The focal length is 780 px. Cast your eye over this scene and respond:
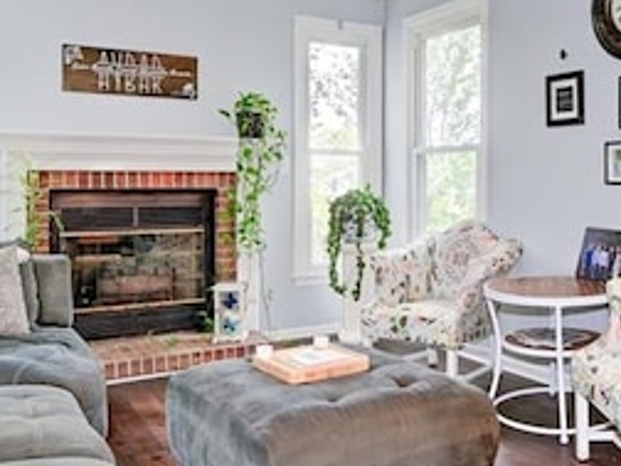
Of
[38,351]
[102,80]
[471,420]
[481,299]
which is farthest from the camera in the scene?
[102,80]

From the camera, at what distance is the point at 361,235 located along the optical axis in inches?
229

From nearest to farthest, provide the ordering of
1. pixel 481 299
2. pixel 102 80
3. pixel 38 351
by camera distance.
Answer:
pixel 38 351, pixel 481 299, pixel 102 80

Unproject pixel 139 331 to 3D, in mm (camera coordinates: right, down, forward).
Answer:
(-1102, 657, 5669)

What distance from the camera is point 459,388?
2908mm

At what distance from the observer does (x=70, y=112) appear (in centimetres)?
538

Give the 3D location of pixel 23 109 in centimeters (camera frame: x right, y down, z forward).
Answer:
(-172, -77, 527)

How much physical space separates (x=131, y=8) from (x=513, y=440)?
376 cm

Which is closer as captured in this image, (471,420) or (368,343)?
(471,420)

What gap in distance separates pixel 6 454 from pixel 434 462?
4.35 ft

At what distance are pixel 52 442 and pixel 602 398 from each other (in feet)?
6.16

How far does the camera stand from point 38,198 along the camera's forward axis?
17.2 ft

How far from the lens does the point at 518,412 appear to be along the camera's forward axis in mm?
4071

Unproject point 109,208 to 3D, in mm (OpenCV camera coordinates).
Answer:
(-1269, -173, 5532)

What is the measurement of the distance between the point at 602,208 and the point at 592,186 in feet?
0.49

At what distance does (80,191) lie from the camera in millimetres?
5406

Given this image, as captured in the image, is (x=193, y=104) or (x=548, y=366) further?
(x=193, y=104)

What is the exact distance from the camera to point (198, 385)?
10.5 feet

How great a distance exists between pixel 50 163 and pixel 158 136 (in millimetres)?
688

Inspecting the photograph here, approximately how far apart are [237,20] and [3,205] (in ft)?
6.49

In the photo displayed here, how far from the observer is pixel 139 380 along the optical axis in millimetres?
5097

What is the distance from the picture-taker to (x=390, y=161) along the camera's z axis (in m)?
6.19
